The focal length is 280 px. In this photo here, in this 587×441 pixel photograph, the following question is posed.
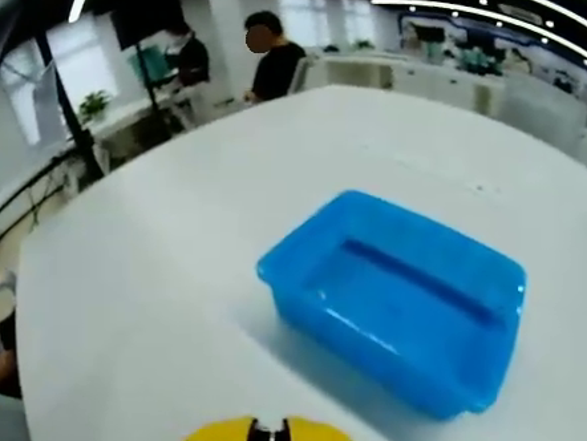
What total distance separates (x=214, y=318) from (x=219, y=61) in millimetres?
4537

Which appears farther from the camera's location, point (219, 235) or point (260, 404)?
point (219, 235)

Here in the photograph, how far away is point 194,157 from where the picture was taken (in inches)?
21.19

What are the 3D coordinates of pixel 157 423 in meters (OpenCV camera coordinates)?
(-0.095, 0.139, 0.142)

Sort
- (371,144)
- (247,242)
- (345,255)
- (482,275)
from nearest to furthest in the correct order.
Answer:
(482,275)
(345,255)
(247,242)
(371,144)

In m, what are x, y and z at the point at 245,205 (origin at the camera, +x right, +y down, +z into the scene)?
(-0.061, -0.020, 0.356)

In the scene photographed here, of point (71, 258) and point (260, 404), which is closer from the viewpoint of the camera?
point (260, 404)

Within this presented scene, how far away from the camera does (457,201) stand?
326mm

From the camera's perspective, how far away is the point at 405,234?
0.741ft

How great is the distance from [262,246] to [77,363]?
8.83 inches

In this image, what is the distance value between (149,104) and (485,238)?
2.10 metres

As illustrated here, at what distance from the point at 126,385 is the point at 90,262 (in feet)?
0.71

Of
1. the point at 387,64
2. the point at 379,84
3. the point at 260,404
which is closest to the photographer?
the point at 260,404

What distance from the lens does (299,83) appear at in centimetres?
173.3

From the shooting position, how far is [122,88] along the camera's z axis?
313.0 centimetres

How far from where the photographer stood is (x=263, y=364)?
0.18 m

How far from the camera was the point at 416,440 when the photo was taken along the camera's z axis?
0.403 feet

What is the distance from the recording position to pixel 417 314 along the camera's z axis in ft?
0.65

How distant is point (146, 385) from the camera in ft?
0.55

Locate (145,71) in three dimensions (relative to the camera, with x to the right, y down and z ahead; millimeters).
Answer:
(-829, -951, 1351)

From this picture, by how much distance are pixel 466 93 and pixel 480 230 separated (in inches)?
90.37

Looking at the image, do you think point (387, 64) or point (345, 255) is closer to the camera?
point (345, 255)

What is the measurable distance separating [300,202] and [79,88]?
412.2 centimetres
